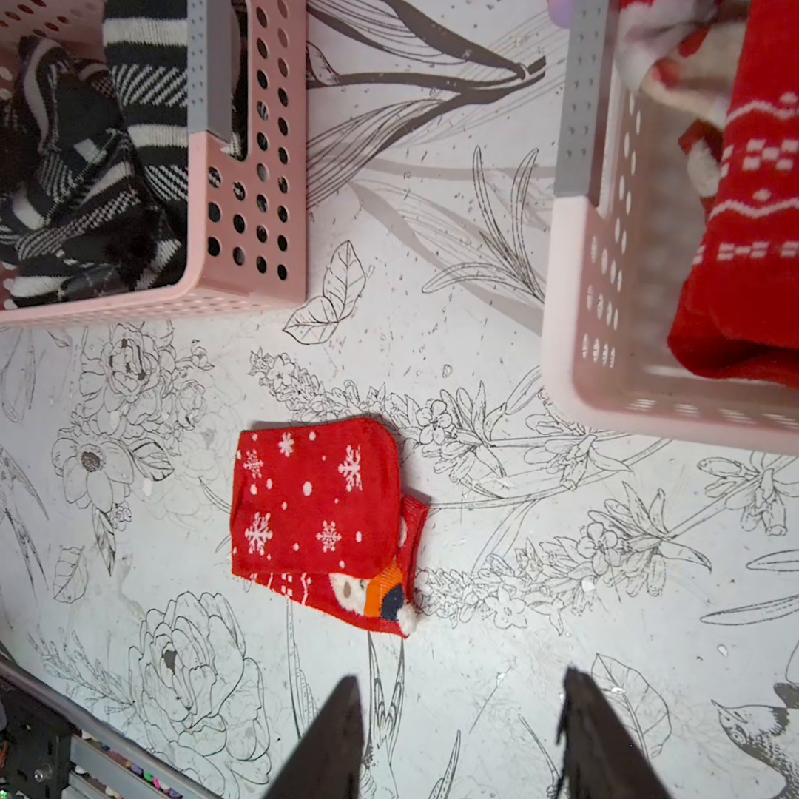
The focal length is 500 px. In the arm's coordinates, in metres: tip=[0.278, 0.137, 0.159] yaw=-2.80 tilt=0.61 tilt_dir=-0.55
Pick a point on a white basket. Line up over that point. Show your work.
White basket: at (645, 247)
Spot straight below the gripper: (595, 539)
Error right in the image ~ 0.022 m
Error up in the image ~ 0.123 m
Image right, in the arm's axes = (cos(yaw), sin(yaw)) = (cos(-2.80), sin(-2.80)) = (-0.942, -0.335)
Image up, in the arm's axes = (-sin(yaw), cos(yaw)) = (0.335, -0.942)
Move = error right * image right + error up * image up = 0.022 * (-0.942, -0.335) + 0.123 * (0.335, -0.942) = (0.020, -0.123) m
Target = tip + move = (0.278, 0.137) + (0.020, -0.123) = (0.298, 0.014) m
Distance to move = sqrt(0.020**2 + (-0.123)**2) = 0.125 m
Lined up before the move (within 0.02 m)? 0.125 >= 0.02, so no
